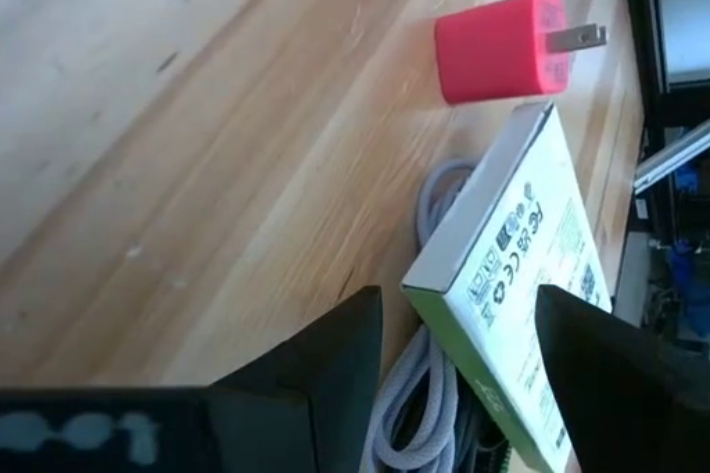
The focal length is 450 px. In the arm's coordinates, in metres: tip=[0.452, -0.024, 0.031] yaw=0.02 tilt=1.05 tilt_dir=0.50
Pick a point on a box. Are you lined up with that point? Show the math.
Box: pixel (511, 244)
Where the gripper would land if lowered vertically: (457, 305)
Offset right in the picture ≈ 0.025 m
Offset up in the picture ≈ 0.015 m
Picture right, in the arm's axes = (cos(yaw), sin(yaw)) = (cos(0.02), sin(0.02)) = (1.000, 0.020)
Picture up, in the arm's axes = (-sin(yaw), cos(yaw)) = (-0.020, 1.000)
Move = offset right × picture right + offset up × picture up = 0.025 × (1.000, 0.020) + 0.015 × (-0.020, 1.000) = (0.025, 0.015) m
New position = tip + move = (0.452, -0.024) + (0.025, 0.015) = (0.477, -0.009) m
Length of the move = √(0.025² + 0.015²) = 0.029 m
Lined up (within 0.02 m)? 0.029 ≥ 0.02, so no
